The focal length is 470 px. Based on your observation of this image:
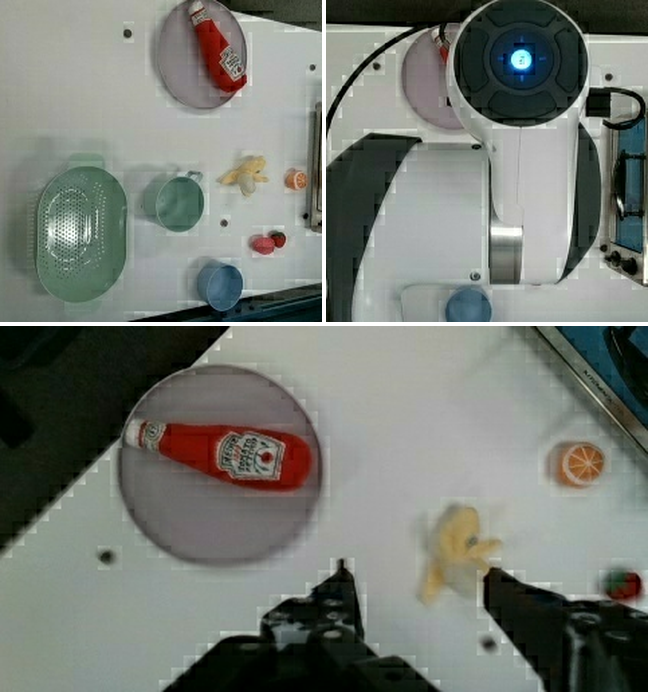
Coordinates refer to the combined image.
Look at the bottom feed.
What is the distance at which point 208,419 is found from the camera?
0.588 meters

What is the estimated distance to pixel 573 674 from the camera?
12.1 cm

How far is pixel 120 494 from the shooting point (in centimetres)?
59.3

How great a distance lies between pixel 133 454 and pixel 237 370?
0.164 meters

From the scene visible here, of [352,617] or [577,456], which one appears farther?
[577,456]

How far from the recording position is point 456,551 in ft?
1.985

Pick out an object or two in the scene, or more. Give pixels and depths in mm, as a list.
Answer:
- banana (456, 550): 605 mm

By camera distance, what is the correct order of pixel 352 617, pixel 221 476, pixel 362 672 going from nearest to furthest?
pixel 362 672, pixel 352 617, pixel 221 476

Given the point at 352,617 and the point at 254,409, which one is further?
the point at 254,409

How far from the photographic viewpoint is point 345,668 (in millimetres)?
89

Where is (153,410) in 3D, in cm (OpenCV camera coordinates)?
(-22.0, -11.6, 58.8)

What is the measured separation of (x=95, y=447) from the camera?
1.322 meters

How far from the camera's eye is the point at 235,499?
1.919ft

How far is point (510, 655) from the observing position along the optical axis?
0.609m

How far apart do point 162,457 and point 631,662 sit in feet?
1.846

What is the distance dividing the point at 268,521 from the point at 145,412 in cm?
20.3

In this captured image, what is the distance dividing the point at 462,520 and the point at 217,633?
0.341 m

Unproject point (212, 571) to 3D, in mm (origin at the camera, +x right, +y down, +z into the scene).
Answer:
(-148, 86, 594)
